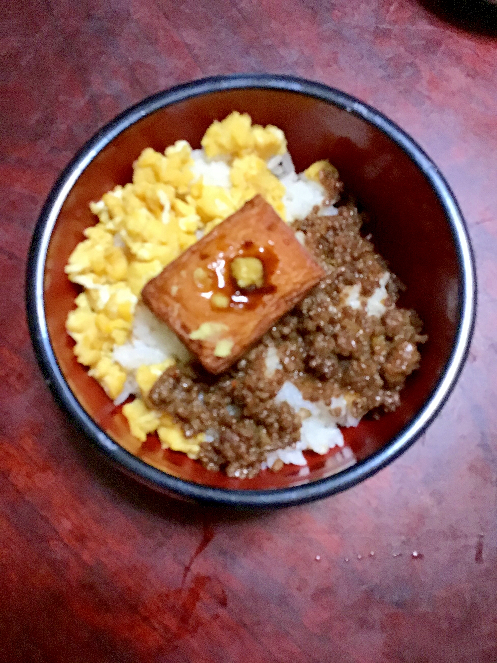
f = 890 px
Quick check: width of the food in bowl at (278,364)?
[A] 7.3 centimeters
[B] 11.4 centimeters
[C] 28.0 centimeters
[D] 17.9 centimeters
[B]
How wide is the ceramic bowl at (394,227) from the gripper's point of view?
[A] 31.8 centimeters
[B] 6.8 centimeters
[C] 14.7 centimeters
[C]
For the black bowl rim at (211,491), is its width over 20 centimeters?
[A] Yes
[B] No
[B]
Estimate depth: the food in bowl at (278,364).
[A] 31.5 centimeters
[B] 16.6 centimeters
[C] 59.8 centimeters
[A]
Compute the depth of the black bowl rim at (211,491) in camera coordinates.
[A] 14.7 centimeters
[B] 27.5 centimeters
[B]
